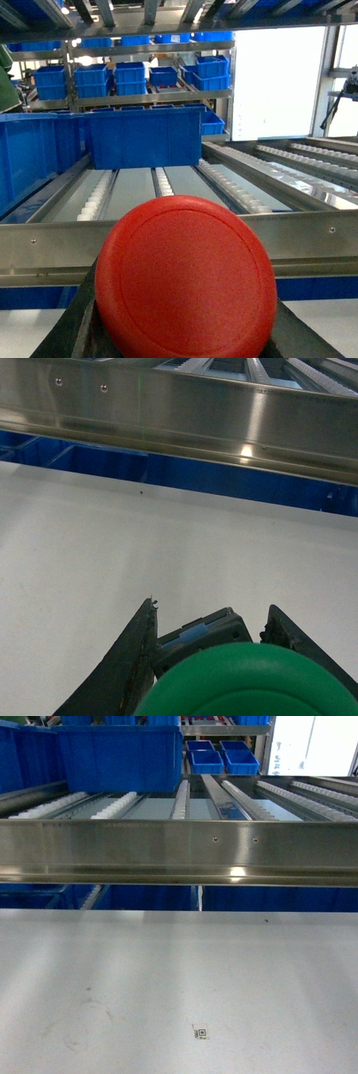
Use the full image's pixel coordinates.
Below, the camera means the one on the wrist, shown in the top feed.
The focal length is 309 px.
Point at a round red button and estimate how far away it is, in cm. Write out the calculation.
Position in the image: (187, 278)
Opposite edges: (94, 276), (274, 276)
Size in the image = 274 − 94 = 180 px
Physical size ≈ 4.0 cm
Depth = focal length × physical size ÷ size in the image = 309 × 4.0 ÷ 180 = 6.9 cm
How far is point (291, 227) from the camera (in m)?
0.409
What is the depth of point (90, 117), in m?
0.879
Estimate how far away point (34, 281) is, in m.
0.443
